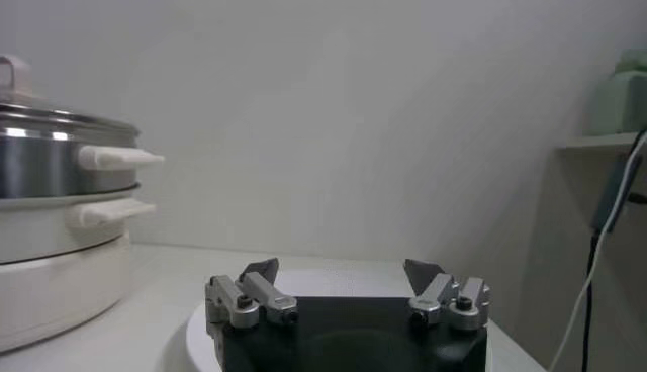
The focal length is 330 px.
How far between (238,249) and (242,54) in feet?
1.314

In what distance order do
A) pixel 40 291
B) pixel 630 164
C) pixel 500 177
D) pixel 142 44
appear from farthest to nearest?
pixel 500 177
pixel 142 44
pixel 630 164
pixel 40 291

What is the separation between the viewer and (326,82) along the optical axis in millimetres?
676

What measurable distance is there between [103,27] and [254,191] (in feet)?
1.424

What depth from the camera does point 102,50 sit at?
0.649 meters

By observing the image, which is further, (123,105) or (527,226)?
(527,226)

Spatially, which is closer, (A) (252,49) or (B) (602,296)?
(A) (252,49)

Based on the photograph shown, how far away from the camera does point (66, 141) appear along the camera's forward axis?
314 millimetres

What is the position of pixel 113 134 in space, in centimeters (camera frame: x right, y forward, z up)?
(-23.7, 36.5, 5.8)

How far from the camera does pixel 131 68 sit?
655mm

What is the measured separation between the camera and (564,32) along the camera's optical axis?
0.692 meters

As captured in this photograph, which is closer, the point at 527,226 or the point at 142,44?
the point at 142,44

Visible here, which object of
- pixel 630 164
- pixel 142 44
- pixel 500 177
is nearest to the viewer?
pixel 630 164

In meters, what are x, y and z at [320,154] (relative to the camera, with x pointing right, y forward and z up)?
(-0.013, 0.691, 0.069)

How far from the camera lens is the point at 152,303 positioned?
43.6 centimetres

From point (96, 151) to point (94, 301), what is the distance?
17.3 centimetres

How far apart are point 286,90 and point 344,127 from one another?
0.459 ft

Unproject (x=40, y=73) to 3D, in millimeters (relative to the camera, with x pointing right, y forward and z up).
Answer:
(-567, 651, 226)

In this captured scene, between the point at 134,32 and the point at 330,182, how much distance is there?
488 mm

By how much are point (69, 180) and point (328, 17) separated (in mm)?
540

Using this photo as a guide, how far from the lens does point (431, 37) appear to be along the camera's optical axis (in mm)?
677

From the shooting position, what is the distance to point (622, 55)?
2.315 ft

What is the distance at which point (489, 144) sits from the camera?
0.711 metres
